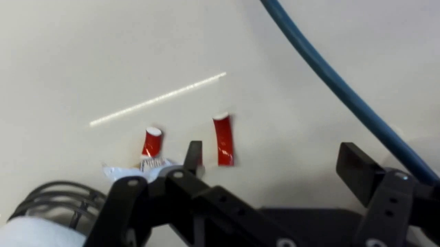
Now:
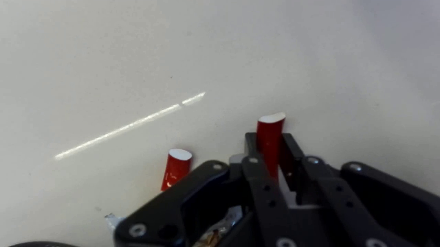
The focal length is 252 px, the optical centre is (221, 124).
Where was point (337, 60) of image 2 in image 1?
[261, 75]
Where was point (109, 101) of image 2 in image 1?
[110, 92]
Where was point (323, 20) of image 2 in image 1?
[251, 47]
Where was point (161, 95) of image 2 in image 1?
[143, 90]
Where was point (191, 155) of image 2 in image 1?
[161, 132]
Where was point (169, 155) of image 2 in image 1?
[146, 131]
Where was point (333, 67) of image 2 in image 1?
[258, 79]
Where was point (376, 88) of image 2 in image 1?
[289, 96]
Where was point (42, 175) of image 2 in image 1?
[68, 137]
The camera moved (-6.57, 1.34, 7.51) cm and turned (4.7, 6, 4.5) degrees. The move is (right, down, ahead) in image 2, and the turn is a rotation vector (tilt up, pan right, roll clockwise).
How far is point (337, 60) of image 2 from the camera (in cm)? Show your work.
Same point in image 1: (261, 75)
Lens distortion: small
Without the rotation = (261, 75) rotated by (-4.7, -6, -4.5) degrees = (231, 95)
Disparity in x = 231 - 337 = -106 px
Pixels from centre = 231 - 221 = 10 px
Depth = (focal length × move right - pixels from centre × move ahead) / disparity = (252 × (-6.57) - 10 × 7.51) / (-106) = (-1655.64 - 75.1) / (-106) = -1730.74 / (-106) = 16.3 cm
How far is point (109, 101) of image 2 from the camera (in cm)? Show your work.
Same point in image 1: (110, 92)
Lens distortion: small
Without the rotation = (110, 92) rotated by (-4.7, -6, -4.5) degrees = (76, 122)
Disparity in x = 76 - 109 = -33 px
Pixels from centre = 76 - 221 = -145 px
Depth = (focal length × move right - pixels from centre × move ahead) / disparity = (252 × (-6.57) - (-145) × 7.51) / (-33) = (-1655.64 - (-1088.95)) / (-33) = -566.69 / (-33) = 17.2 cm
